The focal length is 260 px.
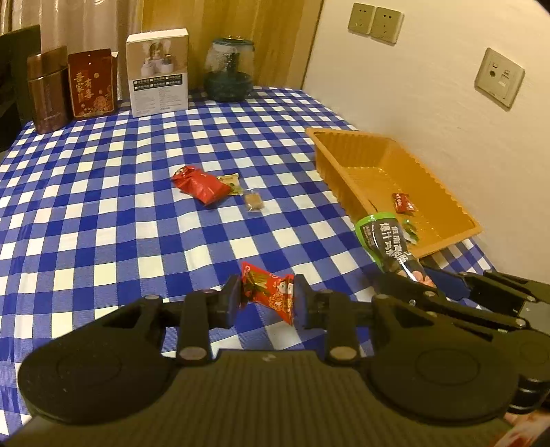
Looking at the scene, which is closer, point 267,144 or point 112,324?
point 112,324

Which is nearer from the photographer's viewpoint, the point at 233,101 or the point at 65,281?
the point at 65,281

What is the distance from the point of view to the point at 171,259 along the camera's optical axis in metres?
0.271

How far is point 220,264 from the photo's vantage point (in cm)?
27.6

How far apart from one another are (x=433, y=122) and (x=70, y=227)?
0.654 m

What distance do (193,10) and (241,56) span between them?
196 mm

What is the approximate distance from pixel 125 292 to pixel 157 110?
1.444 ft

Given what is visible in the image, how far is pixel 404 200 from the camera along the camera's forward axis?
15.64 inches

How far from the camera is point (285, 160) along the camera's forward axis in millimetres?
449

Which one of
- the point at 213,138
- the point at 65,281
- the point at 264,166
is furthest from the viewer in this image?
the point at 213,138

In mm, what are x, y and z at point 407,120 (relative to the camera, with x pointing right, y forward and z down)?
(308, 477, -213)

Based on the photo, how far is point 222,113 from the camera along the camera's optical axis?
0.550 metres

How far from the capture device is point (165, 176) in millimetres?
370

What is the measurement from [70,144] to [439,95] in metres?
0.750

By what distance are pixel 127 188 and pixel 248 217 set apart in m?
0.187

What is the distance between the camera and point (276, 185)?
0.392 meters

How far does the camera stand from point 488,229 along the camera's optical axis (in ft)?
1.142

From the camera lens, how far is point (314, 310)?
0.318 feet

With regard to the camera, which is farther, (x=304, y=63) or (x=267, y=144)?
(x=304, y=63)

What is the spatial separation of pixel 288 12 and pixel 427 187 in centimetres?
61.0

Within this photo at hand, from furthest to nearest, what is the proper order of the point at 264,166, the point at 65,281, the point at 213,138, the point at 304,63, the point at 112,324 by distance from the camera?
the point at 304,63 > the point at 213,138 > the point at 264,166 > the point at 65,281 > the point at 112,324

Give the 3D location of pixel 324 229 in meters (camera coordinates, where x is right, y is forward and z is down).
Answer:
(0.076, 0.341, 0.016)

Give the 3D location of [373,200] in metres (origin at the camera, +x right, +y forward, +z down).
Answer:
(0.178, 0.407, -0.029)
